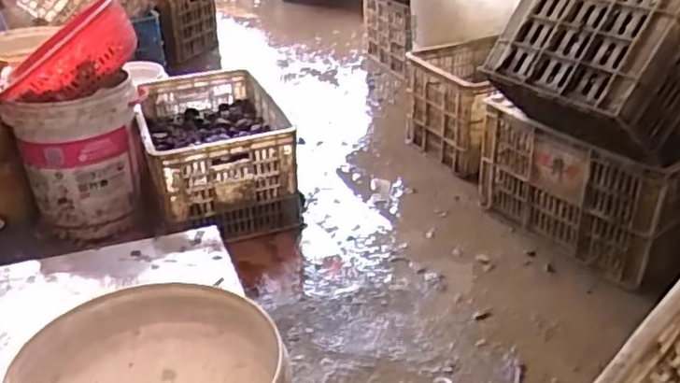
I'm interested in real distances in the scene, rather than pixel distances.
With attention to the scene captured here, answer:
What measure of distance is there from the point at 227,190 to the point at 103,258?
1.179 ft

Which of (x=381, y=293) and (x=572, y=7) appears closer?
(x=572, y=7)

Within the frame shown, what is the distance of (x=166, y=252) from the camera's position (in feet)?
4.611

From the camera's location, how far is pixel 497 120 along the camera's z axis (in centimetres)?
165.9

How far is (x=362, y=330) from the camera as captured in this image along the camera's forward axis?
136.0 cm

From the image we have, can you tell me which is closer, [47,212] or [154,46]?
[47,212]

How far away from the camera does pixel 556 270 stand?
154.7 centimetres

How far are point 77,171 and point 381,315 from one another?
80.2cm

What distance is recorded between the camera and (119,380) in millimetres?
893

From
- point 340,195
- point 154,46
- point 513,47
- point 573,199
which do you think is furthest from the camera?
point 154,46

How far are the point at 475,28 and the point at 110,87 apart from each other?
1.205 metres

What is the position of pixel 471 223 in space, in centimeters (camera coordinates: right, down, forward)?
(35.0, 8.6, 176.6)

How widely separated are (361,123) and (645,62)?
1.283 metres

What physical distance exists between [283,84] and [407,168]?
90.9 cm

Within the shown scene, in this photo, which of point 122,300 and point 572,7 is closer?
point 122,300

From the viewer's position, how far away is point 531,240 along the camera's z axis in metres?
1.647

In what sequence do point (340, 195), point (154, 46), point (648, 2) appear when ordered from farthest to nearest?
point (154, 46) > point (340, 195) > point (648, 2)

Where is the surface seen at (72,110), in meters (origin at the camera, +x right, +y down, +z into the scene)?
(-0.603, -0.182, 1.492)

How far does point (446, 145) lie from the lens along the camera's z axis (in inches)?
78.57

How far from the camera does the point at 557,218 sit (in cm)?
159.8

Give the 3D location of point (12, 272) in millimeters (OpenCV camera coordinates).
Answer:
(-641, 158, 1296)

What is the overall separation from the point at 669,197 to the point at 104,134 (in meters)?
1.274

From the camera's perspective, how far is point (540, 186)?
5.290ft
